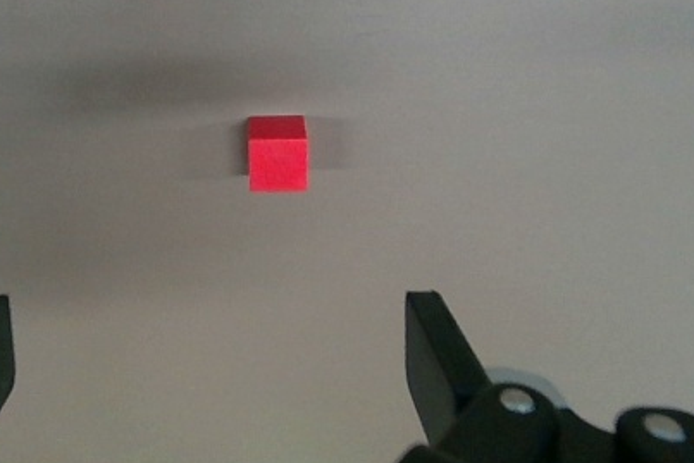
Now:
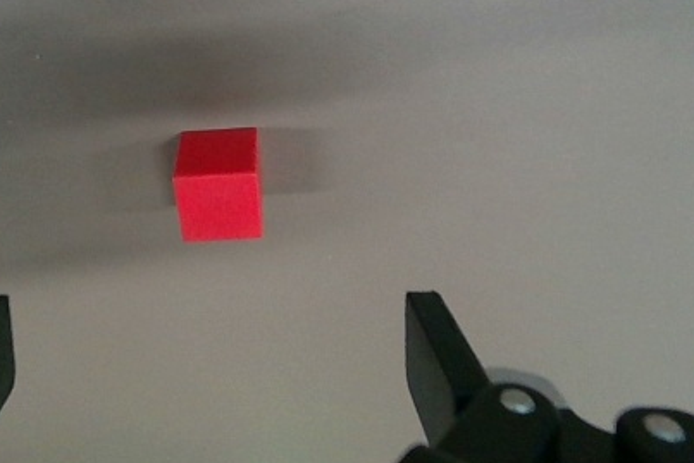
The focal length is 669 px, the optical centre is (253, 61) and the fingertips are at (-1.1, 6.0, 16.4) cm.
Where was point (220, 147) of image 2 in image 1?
[277, 124]
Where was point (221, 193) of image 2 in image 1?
[281, 154]
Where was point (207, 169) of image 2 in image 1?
[270, 135]
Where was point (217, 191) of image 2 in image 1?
[279, 152]
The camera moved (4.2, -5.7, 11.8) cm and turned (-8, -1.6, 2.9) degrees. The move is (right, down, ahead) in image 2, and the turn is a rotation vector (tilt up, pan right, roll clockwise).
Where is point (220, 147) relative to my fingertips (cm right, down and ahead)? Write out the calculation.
Same point in image 1: (277, 124)
Lens distortion: small
Corrected for the turn = (277, 124) rotated by (8, 1.6, -2.9) degrees = (296, 29)
Shift in y = 29 - 147 = -118 px
Pixels from centre = 29 - 61 = -32 px
Depth = (focal length * move down - pixels from centre * move ahead) / shift = (669 * (-5.7) - (-32) * 11.8) / (-118) = (-3813.3 - (-377.6)) / (-118) = -3435.7 / (-118) = 29.1 cm
Right of the camera = (x - centre x) * depth / focal length = (220 - 253) * 29.1 / 669 = -1.4 cm
Down from the camera = (y - centre y) * depth / focal length = (147 - 61) * 29.1 / 669 = 3.7 cm
Offset = (right, down, depth) - fingertips = (-1.4, 3.7, 29.1) - (-1.1, 6.0, 16.4) = (-0.3, -2.3, 12.7) cm
Would closing now pinch that exact spot? no
